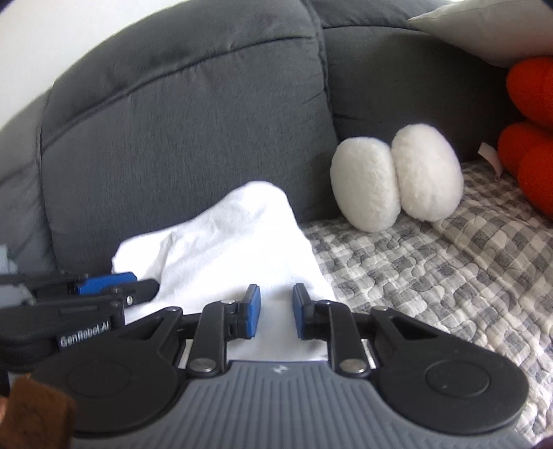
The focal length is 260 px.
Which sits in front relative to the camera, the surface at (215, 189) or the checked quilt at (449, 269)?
The checked quilt at (449, 269).

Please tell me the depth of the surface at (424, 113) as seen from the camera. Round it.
0.33 m.

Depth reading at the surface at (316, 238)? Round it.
0.31 m.

